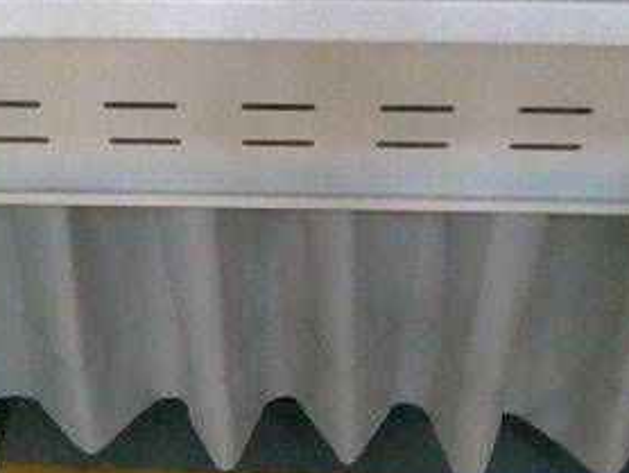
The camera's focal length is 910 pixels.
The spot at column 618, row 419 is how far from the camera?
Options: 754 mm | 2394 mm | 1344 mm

754 mm

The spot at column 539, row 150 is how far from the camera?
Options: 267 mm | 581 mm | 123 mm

581 mm

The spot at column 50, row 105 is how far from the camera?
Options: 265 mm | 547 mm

547 mm

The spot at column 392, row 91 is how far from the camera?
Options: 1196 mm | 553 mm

553 mm

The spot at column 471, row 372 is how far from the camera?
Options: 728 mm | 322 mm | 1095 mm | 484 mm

728 mm

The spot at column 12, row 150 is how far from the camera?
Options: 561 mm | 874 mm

561 mm

